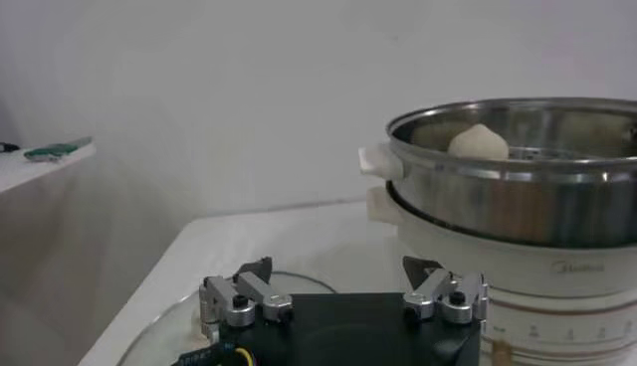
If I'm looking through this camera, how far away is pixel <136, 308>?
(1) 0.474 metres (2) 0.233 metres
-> (1)
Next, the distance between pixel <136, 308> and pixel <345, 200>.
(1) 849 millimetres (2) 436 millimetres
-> (2)
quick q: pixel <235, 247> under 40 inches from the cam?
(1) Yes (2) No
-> (1)
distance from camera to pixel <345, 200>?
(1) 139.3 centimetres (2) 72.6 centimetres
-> (2)
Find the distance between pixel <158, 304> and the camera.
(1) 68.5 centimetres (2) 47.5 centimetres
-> (2)
